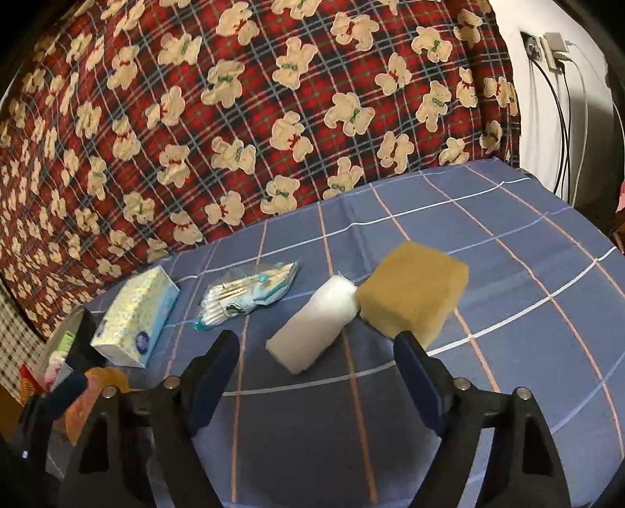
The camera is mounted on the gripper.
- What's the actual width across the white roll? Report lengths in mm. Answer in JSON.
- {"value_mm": 33}
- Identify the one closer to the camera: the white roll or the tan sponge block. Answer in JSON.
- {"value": "tan sponge block"}
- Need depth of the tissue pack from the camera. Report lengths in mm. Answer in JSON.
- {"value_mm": 216}
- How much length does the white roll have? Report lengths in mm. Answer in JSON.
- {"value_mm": 78}
